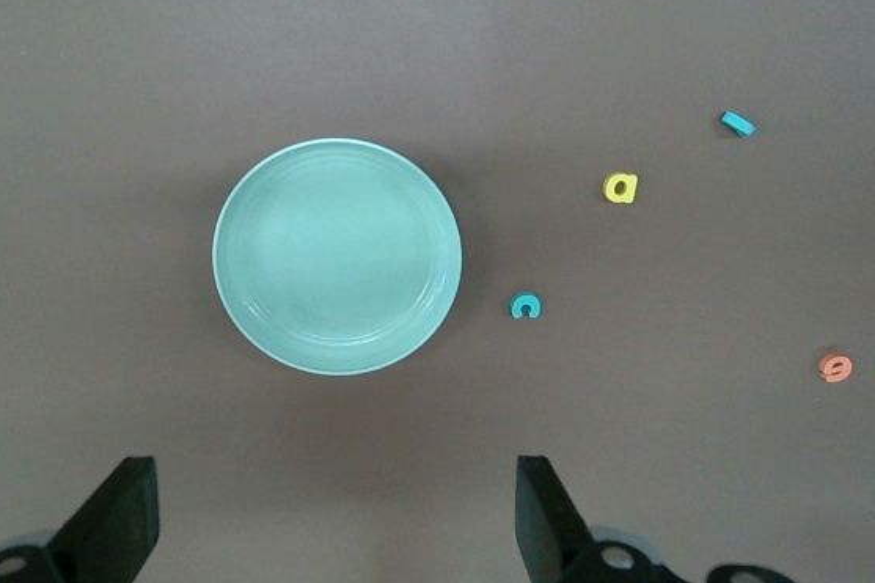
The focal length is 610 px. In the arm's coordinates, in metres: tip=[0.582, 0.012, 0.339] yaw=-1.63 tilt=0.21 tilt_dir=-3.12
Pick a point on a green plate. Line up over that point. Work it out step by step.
Green plate: at (338, 256)
Where the gripper would land: (356, 191)
Offset right in the image ≈ -0.017 m
Offset up in the image ≈ -0.054 m
Image right, in the arm's axes = (cos(yaw), sin(yaw)) = (cos(-1.63), sin(-1.63)) = (-0.059, -0.998)
Image up, in the arm's axes = (-sin(yaw), cos(yaw)) = (0.998, -0.059)
Move = offset right * image right + offset up * image up = -0.017 * (-0.059, -0.998) + (-0.054) * (0.998, -0.059) = (-0.053, 0.020) m
Goal = tip + move = (0.582, 0.012) + (-0.053, 0.020) = (0.529, 0.032) m
Length of the move = sqrt((-0.053)^2 + 0.020^2) = 0.057 m
Lined up before the move (within 0.02 m)? 0.057 >= 0.02, so no
